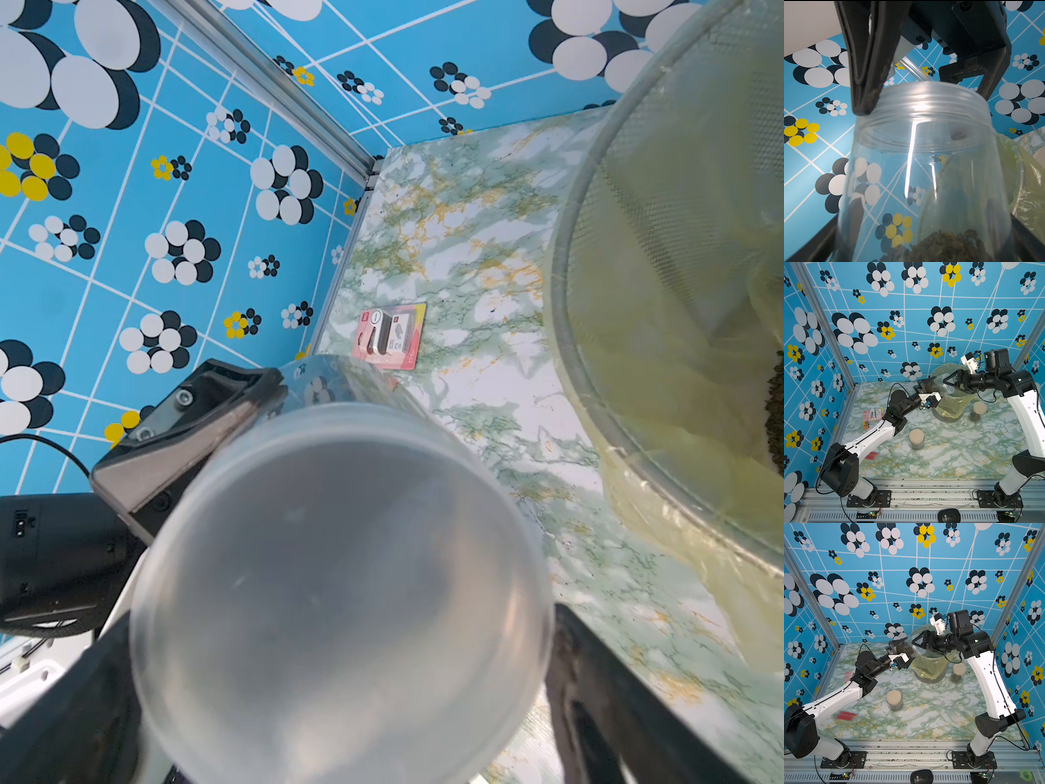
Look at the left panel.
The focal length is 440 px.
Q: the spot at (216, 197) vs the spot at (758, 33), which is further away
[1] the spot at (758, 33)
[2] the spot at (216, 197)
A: 2
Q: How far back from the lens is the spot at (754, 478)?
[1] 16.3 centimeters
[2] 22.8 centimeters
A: 2
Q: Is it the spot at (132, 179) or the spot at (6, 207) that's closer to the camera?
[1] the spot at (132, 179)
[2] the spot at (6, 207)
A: 2
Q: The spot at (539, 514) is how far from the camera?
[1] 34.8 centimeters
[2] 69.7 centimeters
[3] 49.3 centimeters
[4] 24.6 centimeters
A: 3
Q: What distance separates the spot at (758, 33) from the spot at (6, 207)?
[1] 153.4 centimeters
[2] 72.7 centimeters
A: 2
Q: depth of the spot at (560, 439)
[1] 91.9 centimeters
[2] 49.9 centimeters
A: 2
